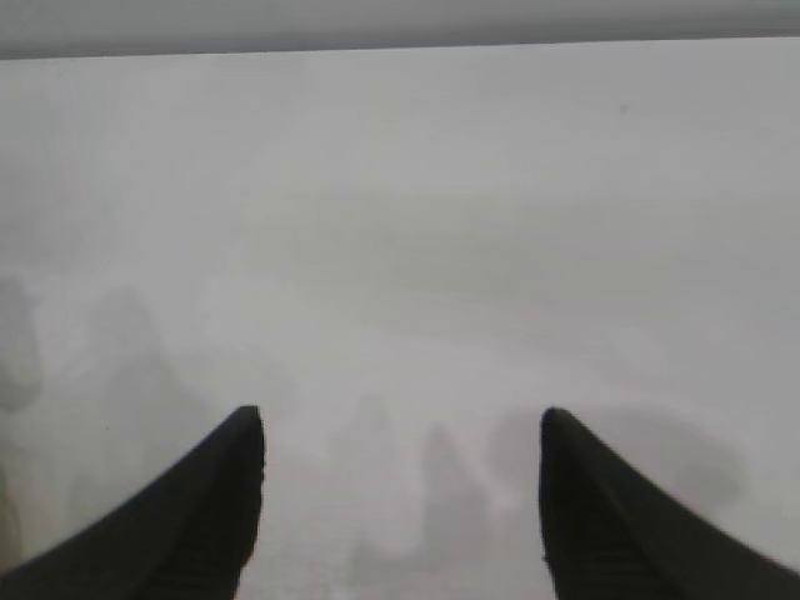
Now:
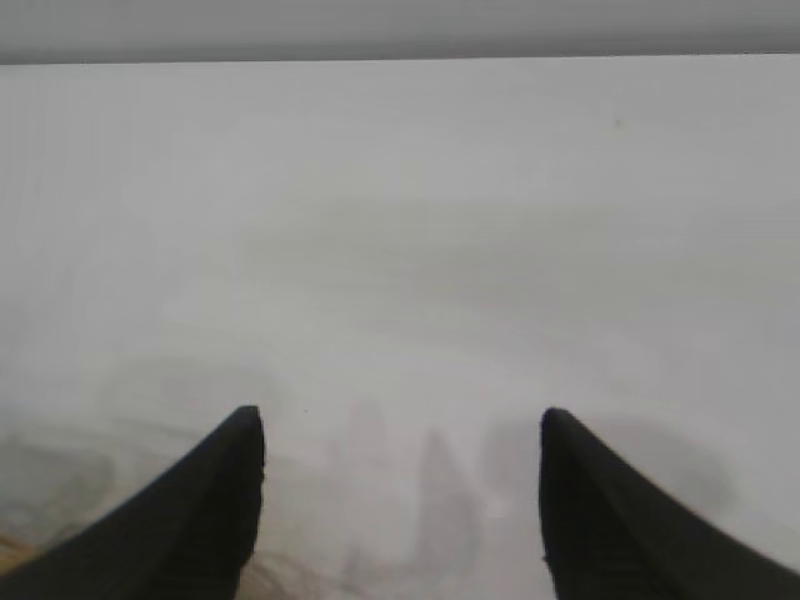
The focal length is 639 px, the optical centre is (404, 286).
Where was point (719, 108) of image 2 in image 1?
[722, 97]
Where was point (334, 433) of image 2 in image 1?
[337, 428]
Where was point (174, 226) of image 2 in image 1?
[175, 224]
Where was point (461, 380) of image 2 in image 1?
[464, 374]
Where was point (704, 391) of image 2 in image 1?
[709, 383]
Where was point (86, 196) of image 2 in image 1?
[87, 195]
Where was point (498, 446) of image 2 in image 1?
[502, 440]
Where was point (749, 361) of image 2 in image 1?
[754, 352]
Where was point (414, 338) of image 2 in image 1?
[416, 332]
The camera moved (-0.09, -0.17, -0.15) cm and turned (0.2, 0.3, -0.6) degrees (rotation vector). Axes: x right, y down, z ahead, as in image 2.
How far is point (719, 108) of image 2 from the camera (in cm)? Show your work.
Same point in image 1: (722, 97)
Lens distortion: small
With the camera's turn undone = (722, 97) rotated by (-0.2, -0.3, 0.6) degrees = (719, 103)
Parallax in y = 103 - 108 = -5 px, too small to triangulate
Depth by eye ≈ 31.8 cm
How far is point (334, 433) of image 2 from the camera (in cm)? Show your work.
Same point in image 1: (337, 428)
Lens distortion: small
With the camera's turn undone = (337, 428) rotated by (-0.2, -0.3, 0.6) degrees = (332, 430)
Parallax in y = 430 - 433 = -3 px, too small to triangulate
Depth by eye ≈ 30.0 cm
